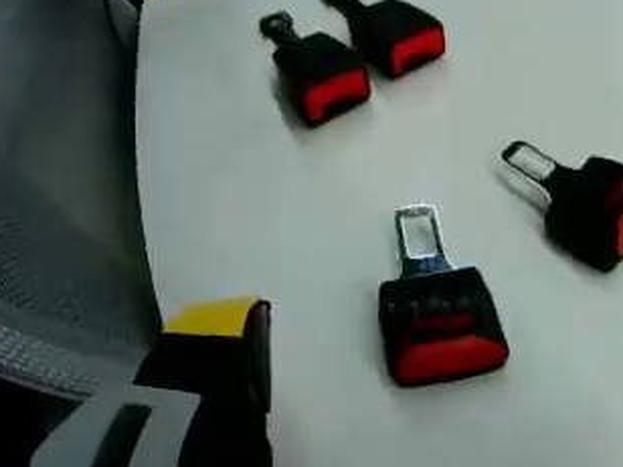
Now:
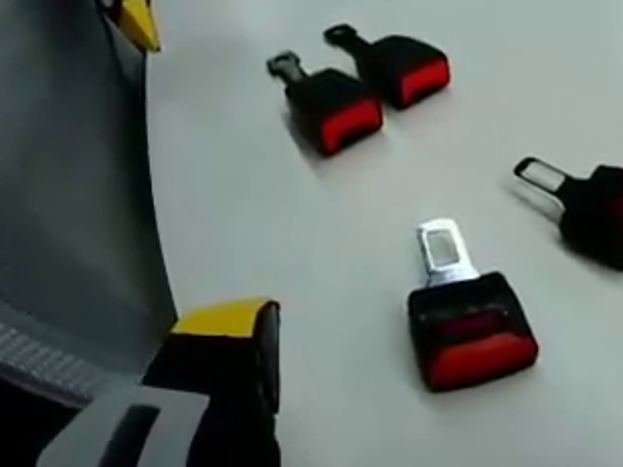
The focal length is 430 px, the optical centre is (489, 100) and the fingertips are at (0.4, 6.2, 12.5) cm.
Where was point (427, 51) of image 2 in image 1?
[423, 18]
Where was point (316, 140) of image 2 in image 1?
[301, 109]
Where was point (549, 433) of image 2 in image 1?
[522, 435]
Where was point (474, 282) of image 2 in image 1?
[449, 275]
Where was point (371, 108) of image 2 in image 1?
[359, 77]
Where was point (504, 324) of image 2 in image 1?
[476, 322]
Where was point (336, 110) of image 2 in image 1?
[324, 77]
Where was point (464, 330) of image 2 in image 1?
[434, 326]
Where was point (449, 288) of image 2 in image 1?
[423, 281]
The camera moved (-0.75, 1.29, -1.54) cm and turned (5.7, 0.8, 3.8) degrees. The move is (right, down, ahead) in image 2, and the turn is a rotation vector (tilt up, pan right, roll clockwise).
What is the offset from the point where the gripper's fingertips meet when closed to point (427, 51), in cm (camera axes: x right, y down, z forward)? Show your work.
Same point in image 1: (423, 18)
Lens distortion: small
Corrected for the turn = (423, 18) rotated by (-5.7, -0.8, -3.8) degrees = (414, 66)
Parallax in y = 66 - 51 = 15 px
Pixels from centre = 66 - 100 = -34 px
Depth = (focal length * move down - pixels from centre * move ahead) / parallax = (430 * 1.29 - (-34) * (-1.54)) / 15 = (554.7 - 52.36) / 15 = 502.34 / 15 = 33.5 cm
Right of the camera = (x - centre x) * depth / focal length = (427 - 489) * 33.5 / 430 = -4.8 cm
Down from the camera = (y - centre y) * depth / focal length = (51 - 100) * 33.5 / 430 = -3.8 cm
From the fingertips = (right, down, depth) - fingertips = (-4.8, -3.8, 33.5) - (0.4, 6.2, 12.5) = (-5.2, -10.0, 21.0) cm
Is that point where the fingertips would close? no
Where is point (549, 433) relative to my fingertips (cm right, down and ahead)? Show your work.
Same point in image 1: (522, 435)
Lens distortion: too large to triangulate
Estimated depth ≈ 14.4 cm
Right of the camera ≈ 2.6 cm
Down from the camera ≈ 14.5 cm
From the fingertips = (right, down, depth) - fingertips = (2.6, 14.5, 14.4) - (0.4, 6.2, 12.5) = (2.2, 8.3, 1.9) cm
Is that point where the fingertips would close? no
